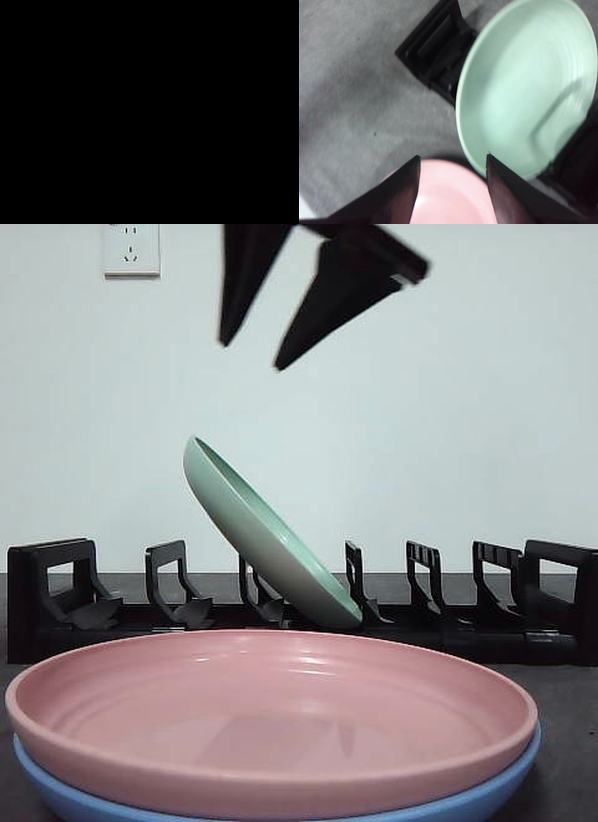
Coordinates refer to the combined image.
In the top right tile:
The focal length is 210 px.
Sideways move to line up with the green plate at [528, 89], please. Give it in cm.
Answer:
9.1 centimeters right, more or less.
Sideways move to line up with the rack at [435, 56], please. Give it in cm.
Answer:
2.6 centimeters left, more or less.
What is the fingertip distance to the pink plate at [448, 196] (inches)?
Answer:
Around 7.8 inches to the pink plate at [448, 196].
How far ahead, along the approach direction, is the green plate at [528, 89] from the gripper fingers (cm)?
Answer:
Still 14.4 centimeters.
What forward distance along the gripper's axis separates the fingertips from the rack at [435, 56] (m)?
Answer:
0.226 meters.
